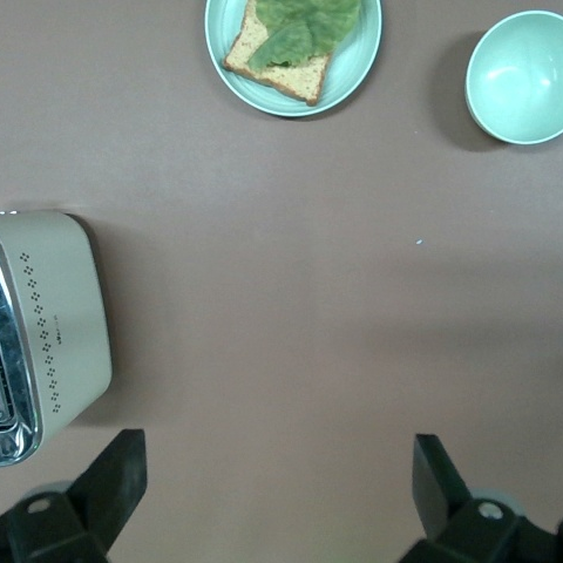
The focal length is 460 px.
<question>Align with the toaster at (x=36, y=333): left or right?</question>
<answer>Pretty sure it's left.</answer>
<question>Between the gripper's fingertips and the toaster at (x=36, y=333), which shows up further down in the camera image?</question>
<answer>In the camera image, the gripper's fingertips appear further down.</answer>
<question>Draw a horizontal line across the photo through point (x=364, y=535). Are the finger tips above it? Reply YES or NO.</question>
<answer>YES.</answer>
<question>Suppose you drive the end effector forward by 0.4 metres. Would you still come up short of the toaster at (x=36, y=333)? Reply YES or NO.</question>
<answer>NO</answer>
